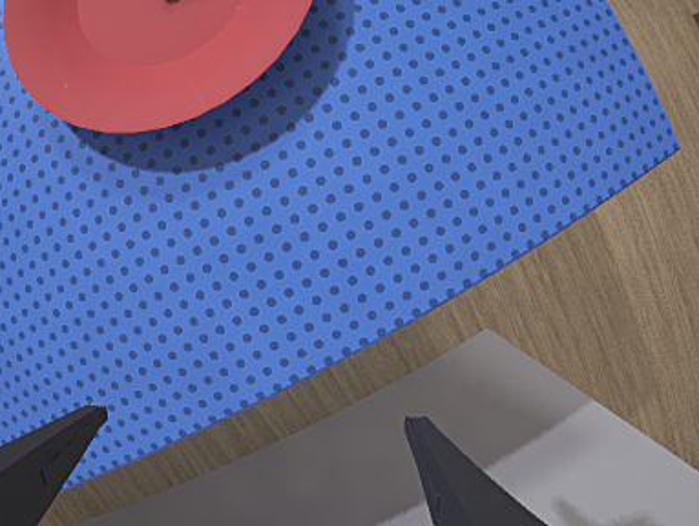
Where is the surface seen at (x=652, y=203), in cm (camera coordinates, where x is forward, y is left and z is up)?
(98.7, -72.5, 13.1)

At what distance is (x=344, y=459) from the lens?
2.538 ft

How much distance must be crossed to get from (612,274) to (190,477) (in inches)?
41.86

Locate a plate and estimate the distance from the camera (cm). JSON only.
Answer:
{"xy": [137, 35], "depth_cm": 18.2}

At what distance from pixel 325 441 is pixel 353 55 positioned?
2.648 feet

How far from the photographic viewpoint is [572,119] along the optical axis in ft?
0.67

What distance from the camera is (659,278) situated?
1.01 m

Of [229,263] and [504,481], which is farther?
[504,481]

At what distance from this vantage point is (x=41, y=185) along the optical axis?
0.623 feet

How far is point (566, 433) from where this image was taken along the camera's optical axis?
53.2cm

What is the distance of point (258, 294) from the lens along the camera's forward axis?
0.20 meters

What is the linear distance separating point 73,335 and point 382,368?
0.83 metres

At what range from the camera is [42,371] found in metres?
0.20

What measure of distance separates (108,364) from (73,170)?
0.09m

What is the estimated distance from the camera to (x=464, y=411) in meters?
0.72

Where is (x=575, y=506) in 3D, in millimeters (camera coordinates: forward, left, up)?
(413, -232, -251)
